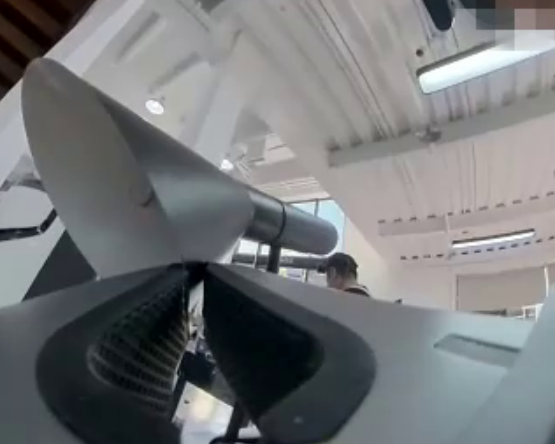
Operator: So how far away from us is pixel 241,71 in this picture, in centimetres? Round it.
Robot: 160cm
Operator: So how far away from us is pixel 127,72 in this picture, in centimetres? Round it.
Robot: 533cm
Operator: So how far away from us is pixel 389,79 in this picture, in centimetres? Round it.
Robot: 191cm
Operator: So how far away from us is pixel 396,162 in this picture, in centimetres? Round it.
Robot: 286cm
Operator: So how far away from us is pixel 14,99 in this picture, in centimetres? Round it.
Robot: 65cm
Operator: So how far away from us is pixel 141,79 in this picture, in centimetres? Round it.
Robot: 567cm
